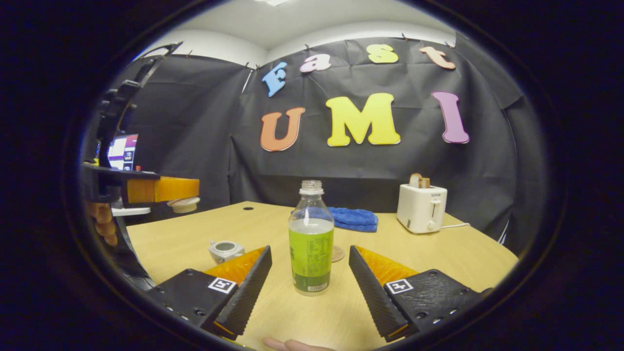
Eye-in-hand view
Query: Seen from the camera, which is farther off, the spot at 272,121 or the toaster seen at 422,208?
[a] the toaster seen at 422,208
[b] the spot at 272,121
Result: [b] the spot at 272,121
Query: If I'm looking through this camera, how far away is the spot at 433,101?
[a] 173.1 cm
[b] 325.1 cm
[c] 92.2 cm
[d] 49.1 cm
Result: [d] 49.1 cm
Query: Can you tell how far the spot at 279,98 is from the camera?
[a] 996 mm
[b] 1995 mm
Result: [a] 996 mm
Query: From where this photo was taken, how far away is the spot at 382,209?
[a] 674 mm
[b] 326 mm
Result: [a] 674 mm
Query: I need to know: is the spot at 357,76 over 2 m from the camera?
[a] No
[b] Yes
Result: [a] No
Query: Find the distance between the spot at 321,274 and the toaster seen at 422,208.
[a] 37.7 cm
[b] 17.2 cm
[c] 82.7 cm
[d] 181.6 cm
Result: [a] 37.7 cm
